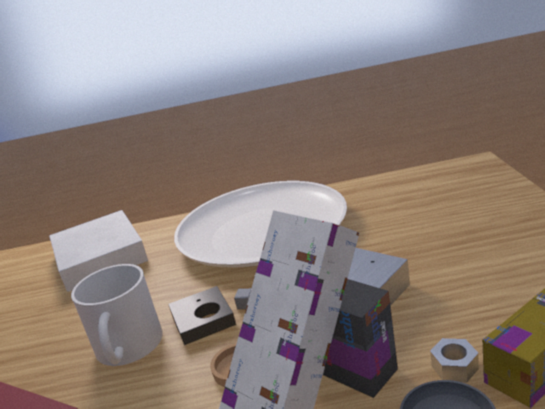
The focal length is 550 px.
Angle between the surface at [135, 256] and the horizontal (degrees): 90
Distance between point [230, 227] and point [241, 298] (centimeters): 24
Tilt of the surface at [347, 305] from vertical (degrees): 90
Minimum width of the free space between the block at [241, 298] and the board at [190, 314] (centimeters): 1
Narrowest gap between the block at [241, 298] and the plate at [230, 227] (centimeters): 5
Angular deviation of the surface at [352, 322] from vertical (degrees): 0
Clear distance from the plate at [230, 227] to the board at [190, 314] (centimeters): 4
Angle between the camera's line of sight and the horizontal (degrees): 24
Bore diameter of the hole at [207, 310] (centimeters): 3
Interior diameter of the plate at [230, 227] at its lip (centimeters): 27
